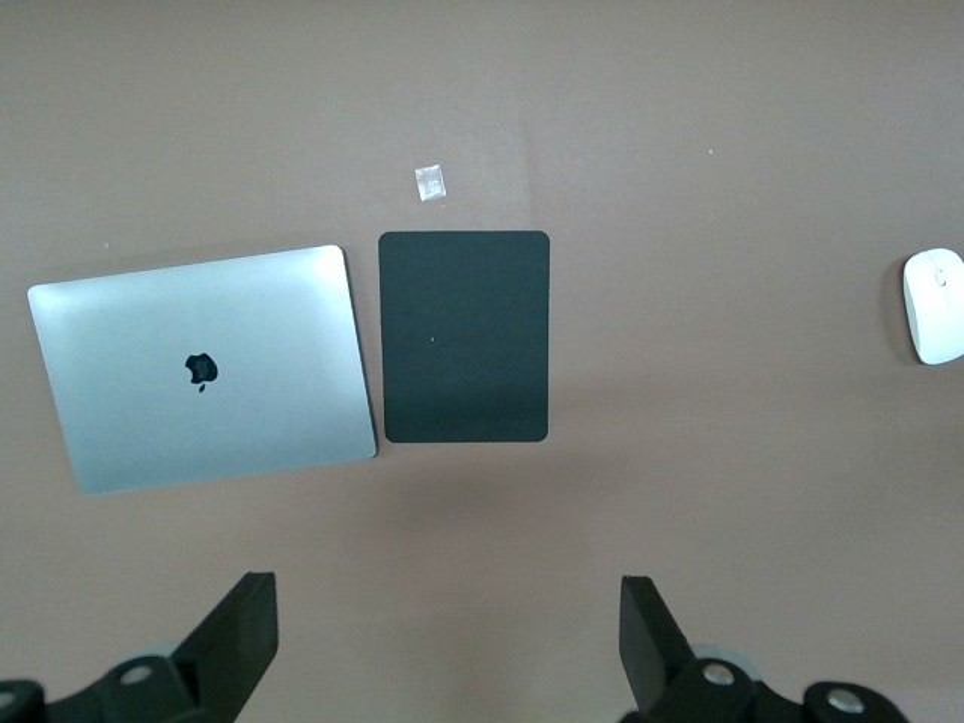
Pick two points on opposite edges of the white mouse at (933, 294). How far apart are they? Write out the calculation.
True size ≈ 11.1 cm
Opposite edges: (933, 249), (933, 363)
Apparent size = 363 - 249 = 114 px
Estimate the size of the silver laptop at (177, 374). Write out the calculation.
True size ≈ 30.1 cm
Opposite edges: (53, 392), (359, 350)
Apparent size = √((359 - 53)² + (392 - 350)²) = 309 px
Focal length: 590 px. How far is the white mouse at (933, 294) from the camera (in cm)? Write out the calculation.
Depth = focal length × true size / apparent size = 590 × 11.1 / 114 = 57.4 cm
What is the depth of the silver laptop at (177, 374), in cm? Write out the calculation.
Depth = focal length × true size / apparent size = 590 × 30.1 / 309 = 57.5 cm
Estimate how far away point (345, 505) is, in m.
0.60
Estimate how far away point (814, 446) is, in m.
0.59
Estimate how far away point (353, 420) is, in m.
0.57
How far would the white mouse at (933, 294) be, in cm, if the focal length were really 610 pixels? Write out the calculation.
Depth = focal length × true size / apparent size = 610 × 11.1 / 114 = 59.4 cm
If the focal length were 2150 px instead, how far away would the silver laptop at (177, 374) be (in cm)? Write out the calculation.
Depth = focal length × true size / apparent size = 2150 × 30.1 / 309 = 209.4 cm
